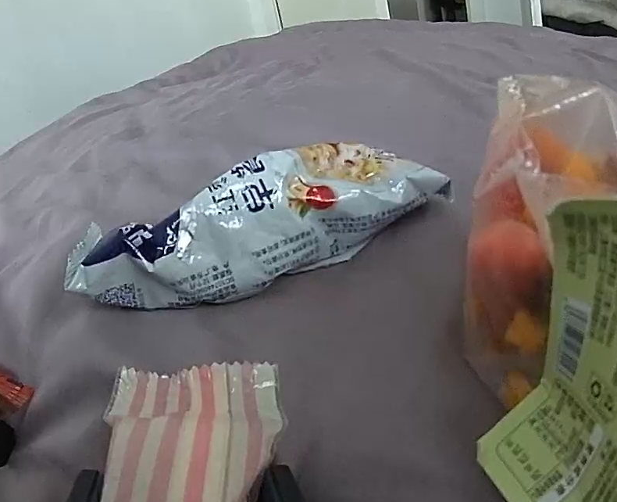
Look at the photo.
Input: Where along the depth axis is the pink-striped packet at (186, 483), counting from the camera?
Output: 8.6cm
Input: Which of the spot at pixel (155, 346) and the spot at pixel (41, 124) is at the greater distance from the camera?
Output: the spot at pixel (41, 124)
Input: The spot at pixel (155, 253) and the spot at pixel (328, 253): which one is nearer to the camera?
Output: the spot at pixel (155, 253)
